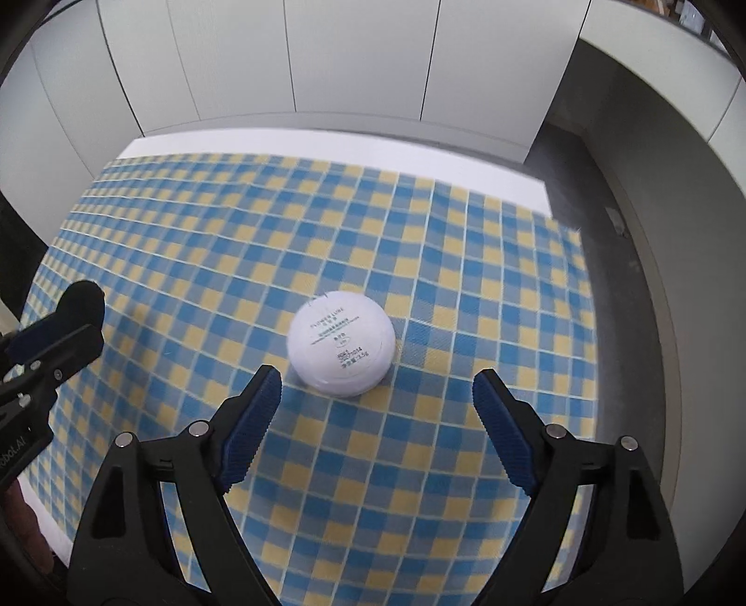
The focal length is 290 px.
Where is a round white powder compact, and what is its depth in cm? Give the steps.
Location: (340, 337)
Endpoints: (296, 313), (386, 372)
Span in the image = sqrt((386 - 296)^2 + (372 - 313)^2) = 108 px
Physical span ≈ 5.5 cm
Depth = focal length * physical span / span in the image = 290 * 5.5 / 108 = 14.8 cm
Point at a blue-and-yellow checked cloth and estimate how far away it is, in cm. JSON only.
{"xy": [376, 497], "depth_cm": 12.1}
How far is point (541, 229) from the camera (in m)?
0.204
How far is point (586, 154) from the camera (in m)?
1.117
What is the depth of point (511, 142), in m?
0.888
